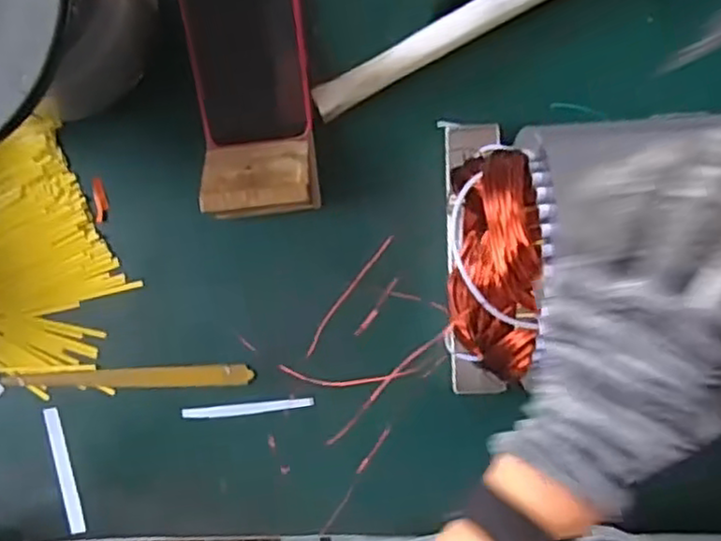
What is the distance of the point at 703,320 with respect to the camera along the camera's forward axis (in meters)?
0.294

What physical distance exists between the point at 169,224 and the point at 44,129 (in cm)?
13.0

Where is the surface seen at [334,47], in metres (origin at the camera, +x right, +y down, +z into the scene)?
(-0.022, -0.172, 0.541)

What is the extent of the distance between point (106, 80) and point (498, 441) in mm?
388

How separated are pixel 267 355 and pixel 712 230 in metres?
0.348

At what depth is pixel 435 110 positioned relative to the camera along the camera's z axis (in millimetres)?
548

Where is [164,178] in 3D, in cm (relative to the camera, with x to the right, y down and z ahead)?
(-16.3, -7.6, 55.0)

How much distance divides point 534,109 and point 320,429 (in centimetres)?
29.6

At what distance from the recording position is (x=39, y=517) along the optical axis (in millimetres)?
545

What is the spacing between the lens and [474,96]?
54.6cm

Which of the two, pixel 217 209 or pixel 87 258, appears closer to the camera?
pixel 217 209

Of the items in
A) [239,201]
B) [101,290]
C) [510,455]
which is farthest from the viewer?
[101,290]

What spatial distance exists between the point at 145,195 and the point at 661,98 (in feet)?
1.287

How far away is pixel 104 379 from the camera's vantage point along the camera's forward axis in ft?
1.790

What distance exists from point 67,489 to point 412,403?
30.1 cm

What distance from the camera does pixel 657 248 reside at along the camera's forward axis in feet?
0.970

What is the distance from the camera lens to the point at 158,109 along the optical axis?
0.556 meters

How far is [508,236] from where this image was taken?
1.203 feet

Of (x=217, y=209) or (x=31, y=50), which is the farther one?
(x=217, y=209)

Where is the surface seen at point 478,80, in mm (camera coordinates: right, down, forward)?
(86, -143, 542)

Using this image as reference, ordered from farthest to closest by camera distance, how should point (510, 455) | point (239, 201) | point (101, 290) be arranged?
1. point (101, 290)
2. point (239, 201)
3. point (510, 455)

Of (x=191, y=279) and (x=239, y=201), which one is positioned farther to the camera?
(x=191, y=279)

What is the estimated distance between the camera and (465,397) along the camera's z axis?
521mm
